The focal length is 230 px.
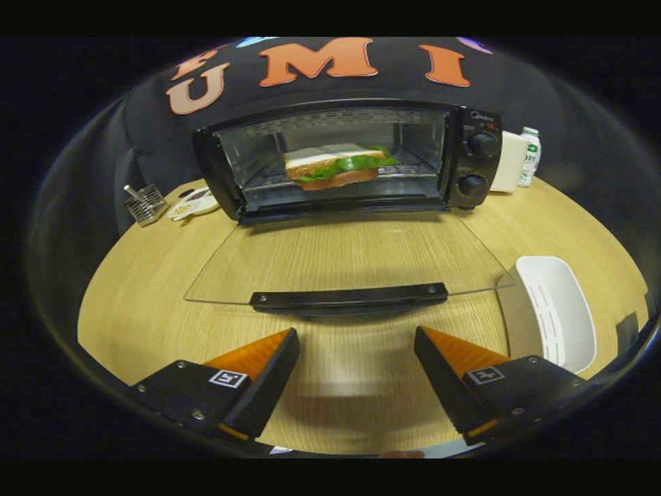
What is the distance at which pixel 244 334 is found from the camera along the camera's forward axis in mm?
203

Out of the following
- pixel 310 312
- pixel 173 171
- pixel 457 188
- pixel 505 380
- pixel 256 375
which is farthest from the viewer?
pixel 173 171

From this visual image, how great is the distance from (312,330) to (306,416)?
0.096 m

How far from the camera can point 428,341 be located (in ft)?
0.396

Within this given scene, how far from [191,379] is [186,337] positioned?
180 mm

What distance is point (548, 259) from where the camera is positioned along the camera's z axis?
0.148m

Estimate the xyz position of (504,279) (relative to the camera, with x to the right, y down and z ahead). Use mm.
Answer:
(178, 36, 180)

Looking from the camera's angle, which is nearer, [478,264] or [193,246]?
[478,264]

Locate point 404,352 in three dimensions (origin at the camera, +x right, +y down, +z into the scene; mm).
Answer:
(64, 106, 172)

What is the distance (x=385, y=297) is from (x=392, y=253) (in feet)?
0.300

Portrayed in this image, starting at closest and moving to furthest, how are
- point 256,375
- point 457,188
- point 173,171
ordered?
point 256,375 → point 457,188 → point 173,171

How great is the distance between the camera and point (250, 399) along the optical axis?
2.61 inches

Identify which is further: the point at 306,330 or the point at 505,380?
the point at 306,330

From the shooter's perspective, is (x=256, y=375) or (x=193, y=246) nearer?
(x=256, y=375)

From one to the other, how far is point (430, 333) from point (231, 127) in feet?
1.077

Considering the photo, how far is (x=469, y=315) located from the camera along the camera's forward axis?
0.187 meters

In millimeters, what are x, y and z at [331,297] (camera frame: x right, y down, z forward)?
(0, 50, 197)

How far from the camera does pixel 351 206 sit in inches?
12.17

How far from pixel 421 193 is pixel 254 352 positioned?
30.1 cm

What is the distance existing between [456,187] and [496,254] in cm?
11.8

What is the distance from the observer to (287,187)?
32.8 centimetres

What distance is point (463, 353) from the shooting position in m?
0.093

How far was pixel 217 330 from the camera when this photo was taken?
20.8 cm
